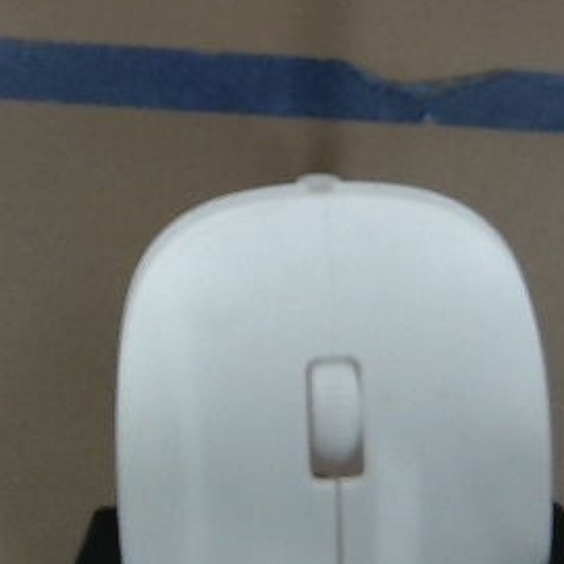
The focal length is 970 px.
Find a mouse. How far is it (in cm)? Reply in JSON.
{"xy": [336, 408], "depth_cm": 12.6}
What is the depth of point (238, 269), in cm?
12.6
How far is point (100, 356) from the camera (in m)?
0.172
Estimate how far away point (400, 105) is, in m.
0.160
